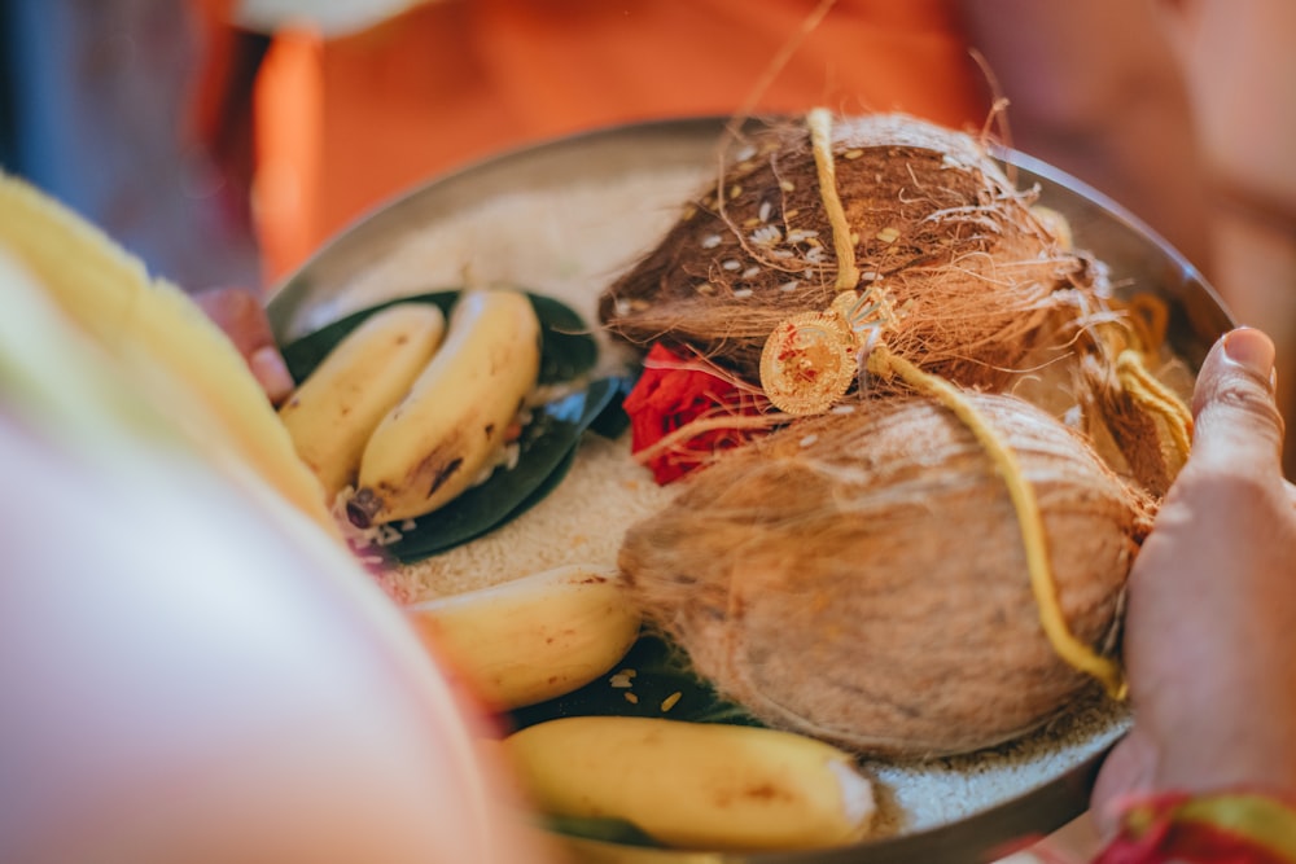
How wide does the hand have to open to take the betel leaf at (534,439)? [millimeters] No need to be exact.
Answer: 73 mm.
Can you tell me whether the betel leaf at (534,439) or the yellow banana at (696,781) is closer to the camera?
Answer: The yellow banana.
Before I do anything, I need to know how wide the yellow banana at (696,781) is. [millimeters] No need to be exact.
Answer: 31 mm.
Teleop here, how wide is the coconut at (892,573) so I can set the jaws? [millimeters] No need to be exact.
Answer: 88 mm.
How long does the yellow banana at (696,781) measure from end to end? [millimeters] No need to be exact.
Answer: 93 mm.
